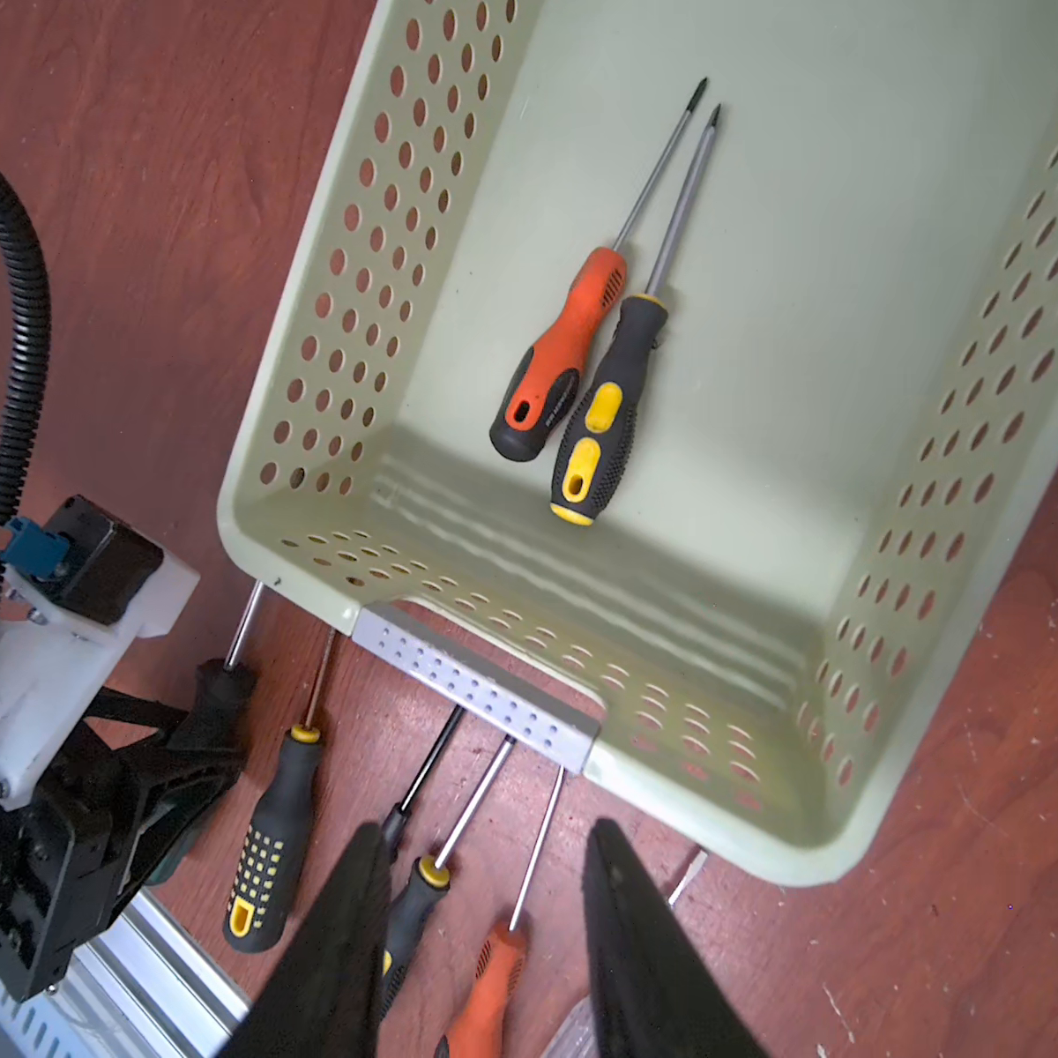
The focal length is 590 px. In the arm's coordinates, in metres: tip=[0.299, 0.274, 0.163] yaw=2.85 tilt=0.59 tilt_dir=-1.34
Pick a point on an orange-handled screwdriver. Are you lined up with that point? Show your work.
Orange-handled screwdriver: at (480, 1019)
Spot straight below the gripper: (586, 732)
Gap right in the picture ≈ -0.055 m
Gap up in the picture ≈ -0.130 m
Picture right, in the arm's axes = (cos(yaw), sin(yaw)) = (cos(2.85), sin(2.85)) = (-0.958, 0.287)
Picture up, in the arm's axes = (-sin(yaw), cos(yaw)) = (-0.287, -0.958)
Move = gap right × picture right + gap up × picture up = -0.055 × (-0.958, 0.287) + (-0.130) × (-0.287, -0.958) = (0.090, 0.109) m
Goal = tip + move = (0.299, 0.274) + (0.090, 0.109) = (0.389, 0.383) m
Length of the move = √(0.090² + 0.109²) = 0.141 m
Lined up (within 0.02 m)? 0.141 ≥ 0.02, so no
